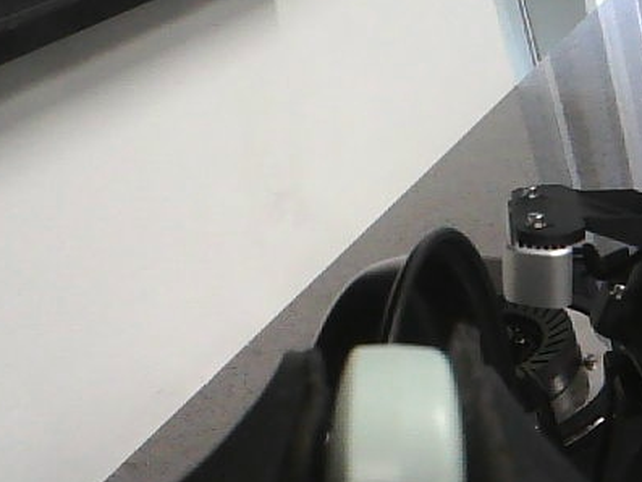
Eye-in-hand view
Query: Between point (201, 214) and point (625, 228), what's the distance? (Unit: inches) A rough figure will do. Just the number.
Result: 18
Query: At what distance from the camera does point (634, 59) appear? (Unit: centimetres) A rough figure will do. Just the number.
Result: 107
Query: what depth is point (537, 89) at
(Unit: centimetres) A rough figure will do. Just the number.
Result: 110
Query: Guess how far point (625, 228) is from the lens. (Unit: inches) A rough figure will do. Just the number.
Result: 11
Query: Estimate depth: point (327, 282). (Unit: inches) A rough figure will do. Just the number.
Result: 31
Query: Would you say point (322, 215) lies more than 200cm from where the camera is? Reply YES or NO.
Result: NO
